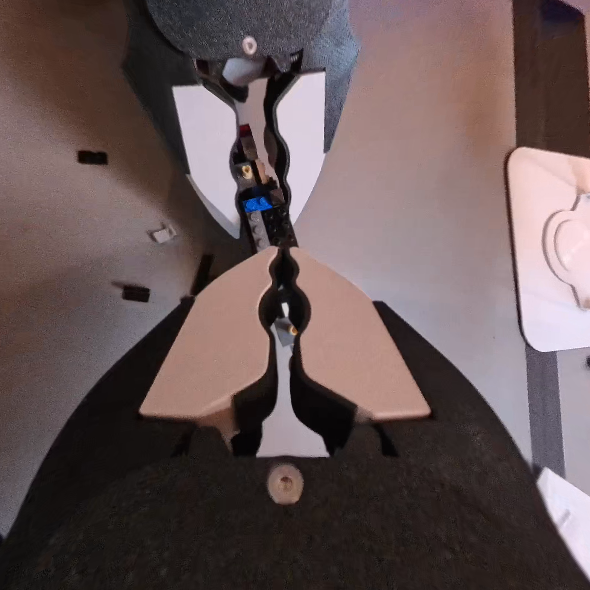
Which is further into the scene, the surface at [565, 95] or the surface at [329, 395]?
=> the surface at [565, 95]
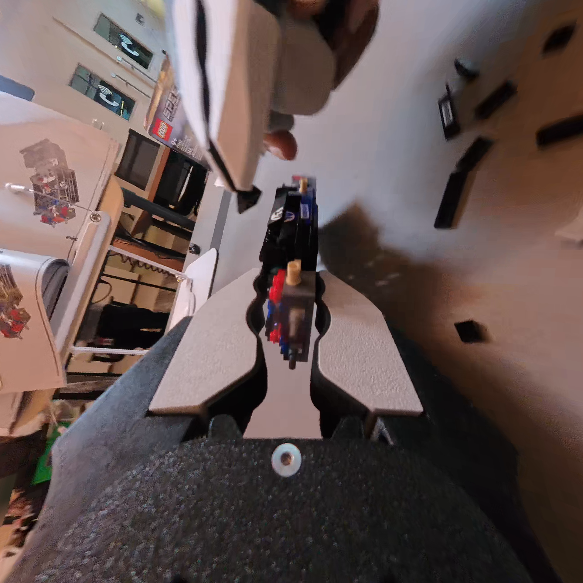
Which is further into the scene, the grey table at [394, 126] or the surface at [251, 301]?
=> the grey table at [394, 126]
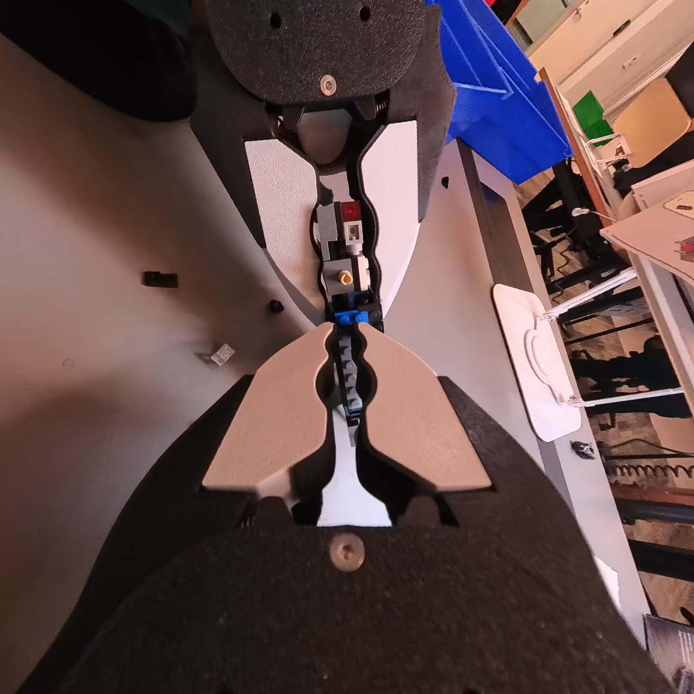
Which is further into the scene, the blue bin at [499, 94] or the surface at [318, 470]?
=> the blue bin at [499, 94]
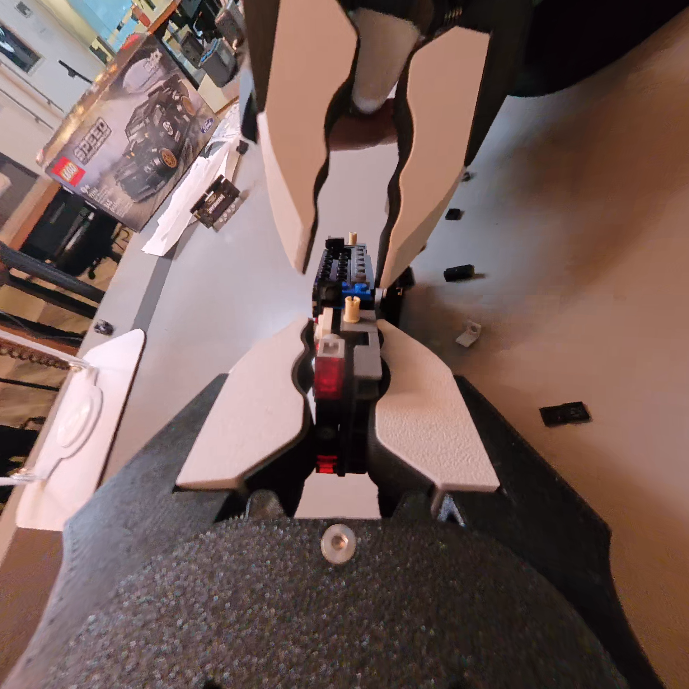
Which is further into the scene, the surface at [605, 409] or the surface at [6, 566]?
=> the surface at [6, 566]
